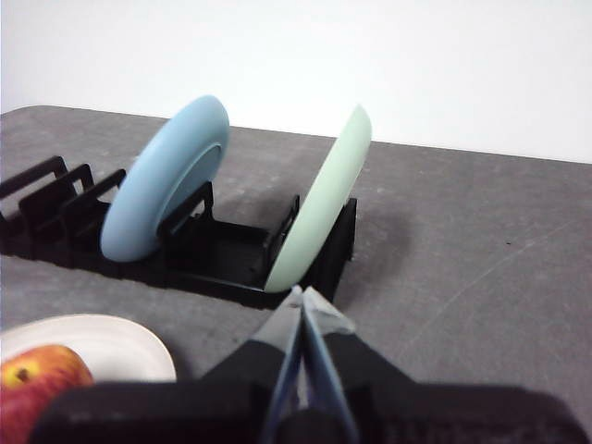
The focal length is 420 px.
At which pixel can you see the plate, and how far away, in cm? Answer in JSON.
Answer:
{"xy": [112, 345], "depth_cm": 35.8}

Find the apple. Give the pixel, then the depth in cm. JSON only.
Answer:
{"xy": [37, 389], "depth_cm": 26.1}

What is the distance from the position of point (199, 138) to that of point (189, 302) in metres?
0.17

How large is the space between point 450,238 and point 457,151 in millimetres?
291

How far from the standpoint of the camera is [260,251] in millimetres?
492

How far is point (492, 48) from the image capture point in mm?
671

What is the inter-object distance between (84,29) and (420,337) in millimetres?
877

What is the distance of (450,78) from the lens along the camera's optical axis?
71.0 cm

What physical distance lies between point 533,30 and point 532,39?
1.3 centimetres

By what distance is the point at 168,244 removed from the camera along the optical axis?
16.97 inches

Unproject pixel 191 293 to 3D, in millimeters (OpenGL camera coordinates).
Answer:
(-118, -77, -437)

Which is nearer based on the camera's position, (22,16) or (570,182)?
(570,182)

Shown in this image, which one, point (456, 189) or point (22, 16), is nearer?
point (456, 189)

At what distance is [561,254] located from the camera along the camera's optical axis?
1.616 feet

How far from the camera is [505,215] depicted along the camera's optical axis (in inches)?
22.38

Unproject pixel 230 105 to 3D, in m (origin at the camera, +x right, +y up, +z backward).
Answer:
(-0.148, 0.234, -0.850)

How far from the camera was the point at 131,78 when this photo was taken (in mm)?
881

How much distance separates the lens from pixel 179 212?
1.435 ft

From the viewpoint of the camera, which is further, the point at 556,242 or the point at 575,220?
the point at 575,220
